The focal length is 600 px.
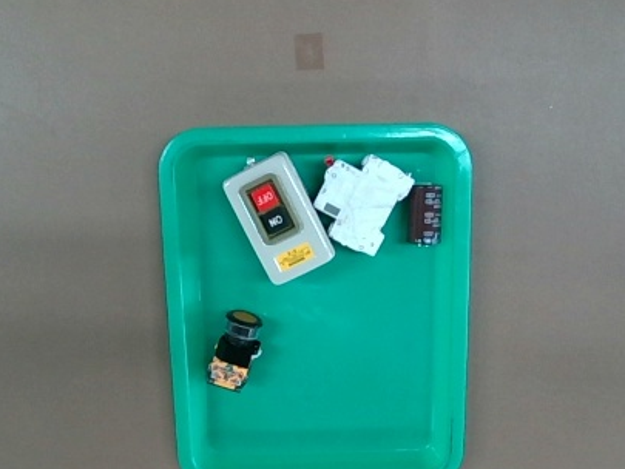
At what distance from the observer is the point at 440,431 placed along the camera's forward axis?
0.555 meters

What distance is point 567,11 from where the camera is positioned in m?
0.516

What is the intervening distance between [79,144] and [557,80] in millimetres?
420

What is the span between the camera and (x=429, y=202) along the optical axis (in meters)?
0.509

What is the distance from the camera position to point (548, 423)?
0.567 metres

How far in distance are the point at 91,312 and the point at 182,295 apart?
99 mm

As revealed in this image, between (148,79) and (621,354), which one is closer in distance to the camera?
(148,79)

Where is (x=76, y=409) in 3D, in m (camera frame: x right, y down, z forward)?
(-0.227, 0.169, 0.563)

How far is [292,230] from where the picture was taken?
1.598 ft

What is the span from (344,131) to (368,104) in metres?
0.038

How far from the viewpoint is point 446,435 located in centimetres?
54.7

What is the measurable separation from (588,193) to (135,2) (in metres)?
0.428

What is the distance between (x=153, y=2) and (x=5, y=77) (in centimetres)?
14.5

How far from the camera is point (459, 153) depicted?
1.660ft

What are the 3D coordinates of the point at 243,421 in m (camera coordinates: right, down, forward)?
(-0.067, 0.180, 0.564)

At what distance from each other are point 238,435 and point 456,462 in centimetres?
20.7

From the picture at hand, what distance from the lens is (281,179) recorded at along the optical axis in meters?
0.483

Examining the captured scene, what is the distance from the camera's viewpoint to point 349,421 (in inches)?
22.21

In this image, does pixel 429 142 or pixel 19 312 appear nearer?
pixel 429 142

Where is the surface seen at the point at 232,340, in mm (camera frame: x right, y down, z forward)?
(-71, 94, 524)
